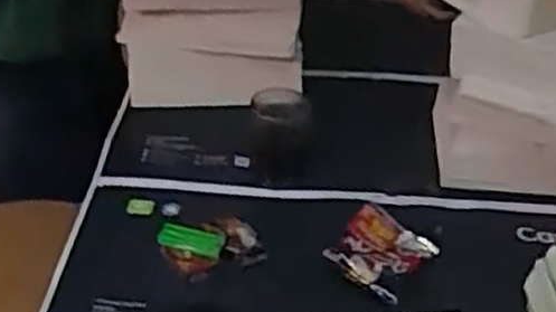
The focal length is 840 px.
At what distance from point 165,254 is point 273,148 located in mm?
224

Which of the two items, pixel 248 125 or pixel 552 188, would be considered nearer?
pixel 552 188

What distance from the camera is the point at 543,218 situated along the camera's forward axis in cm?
90.8

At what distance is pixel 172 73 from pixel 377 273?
42.7 cm

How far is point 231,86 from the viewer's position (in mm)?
1096

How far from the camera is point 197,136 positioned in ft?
3.391

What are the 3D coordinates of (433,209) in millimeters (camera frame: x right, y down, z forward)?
(172, 59, 923)

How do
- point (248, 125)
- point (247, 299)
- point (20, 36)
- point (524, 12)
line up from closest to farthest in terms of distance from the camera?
point (247, 299)
point (524, 12)
point (248, 125)
point (20, 36)

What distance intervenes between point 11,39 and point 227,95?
0.308 m

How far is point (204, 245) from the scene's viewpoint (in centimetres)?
82.0

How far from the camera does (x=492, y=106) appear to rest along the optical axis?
2.908ft

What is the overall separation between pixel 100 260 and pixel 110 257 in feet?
0.035

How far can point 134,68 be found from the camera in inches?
42.99

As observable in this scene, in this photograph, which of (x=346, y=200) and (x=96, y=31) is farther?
(x=96, y=31)

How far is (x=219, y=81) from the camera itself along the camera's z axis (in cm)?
110.1

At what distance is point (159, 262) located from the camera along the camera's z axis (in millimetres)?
833

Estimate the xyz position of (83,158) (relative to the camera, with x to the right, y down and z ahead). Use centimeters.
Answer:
(-30.0, 0.3, 130.1)

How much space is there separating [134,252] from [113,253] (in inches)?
0.83

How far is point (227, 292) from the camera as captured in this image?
0.792 metres

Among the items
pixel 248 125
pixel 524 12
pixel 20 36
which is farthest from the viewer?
pixel 20 36

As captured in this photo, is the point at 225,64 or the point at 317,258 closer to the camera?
the point at 317,258

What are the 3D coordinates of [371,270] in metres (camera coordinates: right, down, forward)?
(0.091, 0.110, 0.809)

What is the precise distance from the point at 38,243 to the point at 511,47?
698mm
